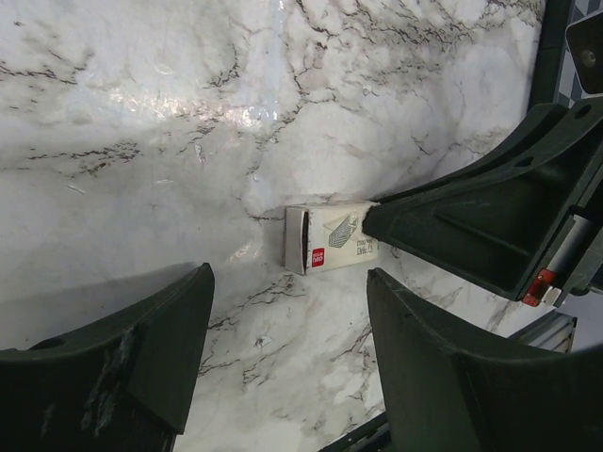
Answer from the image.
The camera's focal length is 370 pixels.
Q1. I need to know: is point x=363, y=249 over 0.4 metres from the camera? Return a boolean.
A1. False

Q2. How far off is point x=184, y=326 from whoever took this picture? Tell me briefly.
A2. 0.114 metres.

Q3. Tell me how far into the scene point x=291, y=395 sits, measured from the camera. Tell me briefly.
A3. 0.202 metres.

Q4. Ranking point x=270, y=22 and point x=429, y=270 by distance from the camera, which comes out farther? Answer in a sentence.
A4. Point x=429, y=270, it's more distant.

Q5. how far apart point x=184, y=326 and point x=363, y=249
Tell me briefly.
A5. Best guess: 0.109 metres.

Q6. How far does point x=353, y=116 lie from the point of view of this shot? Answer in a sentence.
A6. It's roughly 0.193 metres from the lens.

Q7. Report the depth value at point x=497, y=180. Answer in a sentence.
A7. The camera is 0.172 metres from point x=497, y=180.

